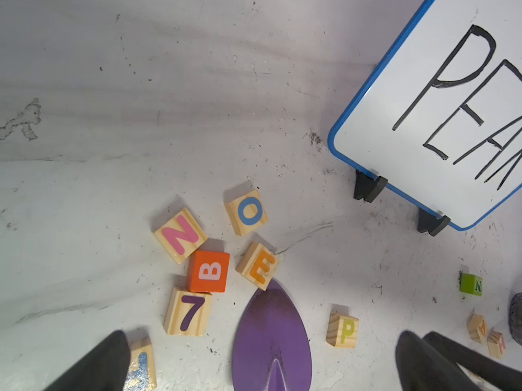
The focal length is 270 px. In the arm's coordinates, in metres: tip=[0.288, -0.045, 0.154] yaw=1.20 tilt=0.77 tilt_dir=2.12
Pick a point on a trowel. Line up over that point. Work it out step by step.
Trowel: at (270, 348)
Where the gripper would land: (179, 281)
Error right in the picture: about 0.074 m
Error up in the picture: about -0.056 m
Picture right, in the arm's axes = (cos(yaw), sin(yaw)) = (cos(1.20), sin(1.20)) = (0.362, 0.932)
Picture up, in the arm's axes = (-sin(yaw), cos(yaw)) = (-0.932, 0.362)
Move = error right * picture right + error up * picture up = 0.074 * (0.362, 0.932) + (-0.056) * (-0.932, 0.362) = (0.079, 0.049) m
New position = tip + move = (0.288, -0.045) + (0.079, 0.049) = (0.367, 0.004) m
Distance to move = sqrt(0.079^2 + 0.049^2) = 0.093 m
Lined up already (within 0.02 m)? 0.093 >= 0.02, so no
